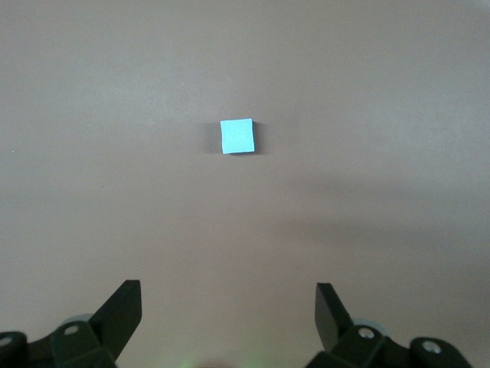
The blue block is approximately 2.2 inches in width.
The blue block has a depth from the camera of 21.3 inches.
